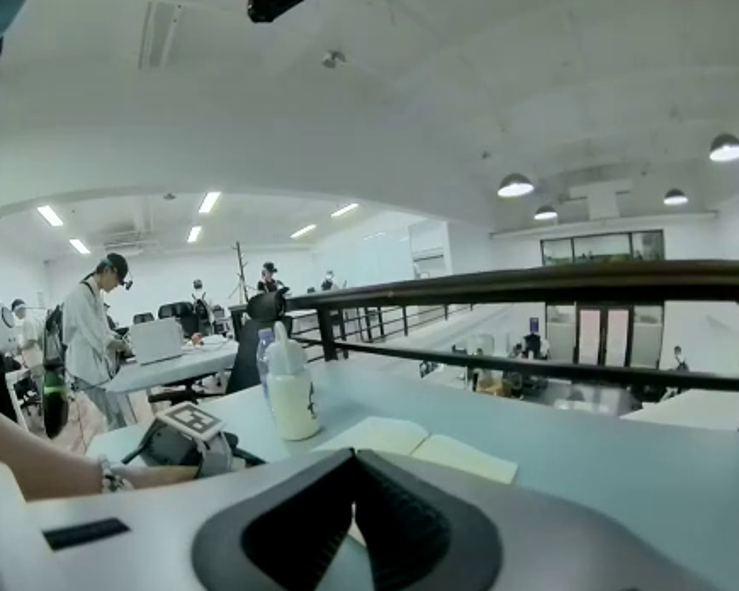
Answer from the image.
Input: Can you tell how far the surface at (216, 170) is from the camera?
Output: 211.2 centimetres.
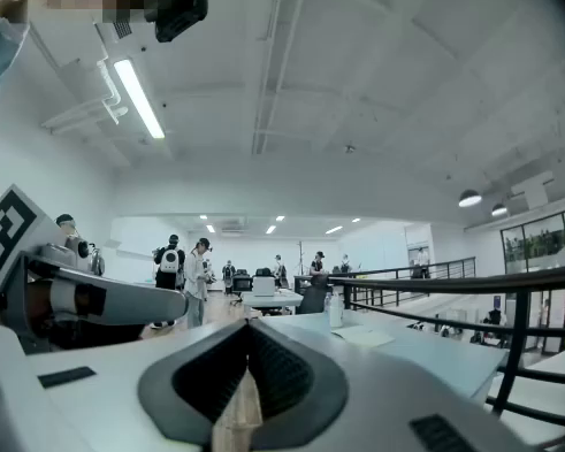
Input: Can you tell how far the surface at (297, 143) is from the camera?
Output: 346.7 centimetres.
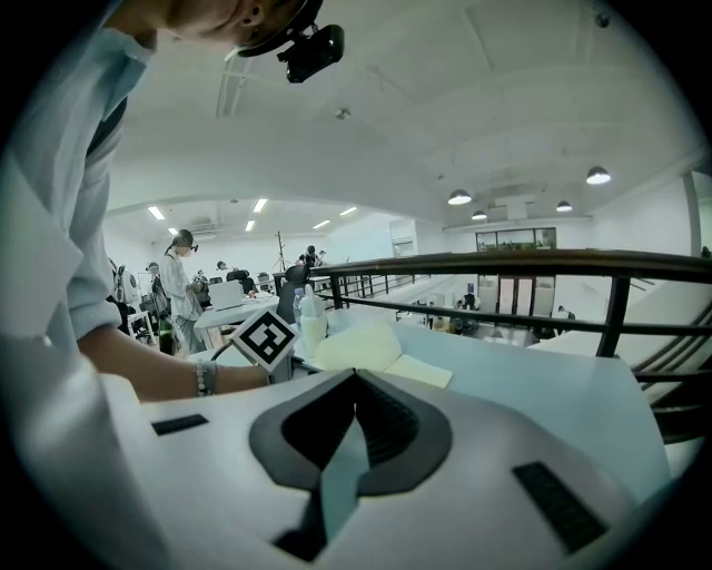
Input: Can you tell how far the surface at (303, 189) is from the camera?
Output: 240.4 centimetres.
